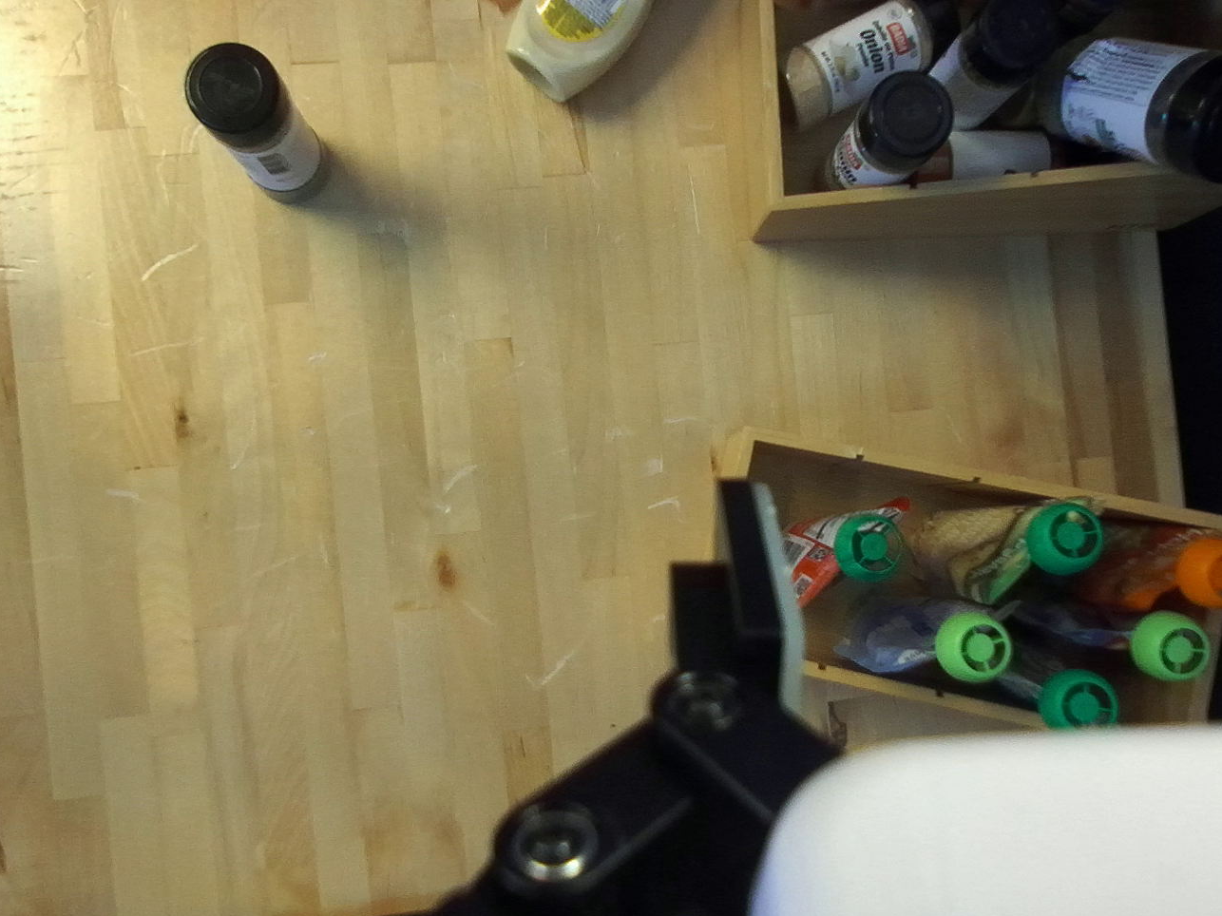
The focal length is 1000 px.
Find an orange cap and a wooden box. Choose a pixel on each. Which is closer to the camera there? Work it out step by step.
Orange cap: pixel (1217, 568), depth ≈ 45.0 cm
Wooden box: pixel (1110, 198), depth ≈ 55.6 cm
Comparison: 45.0 < 55.6
Closer: orange cap
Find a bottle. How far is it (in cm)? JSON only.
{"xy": [1186, 108], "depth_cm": 45.3}
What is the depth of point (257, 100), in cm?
47.8
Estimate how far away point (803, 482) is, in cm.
60.4
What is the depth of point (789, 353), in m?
0.610
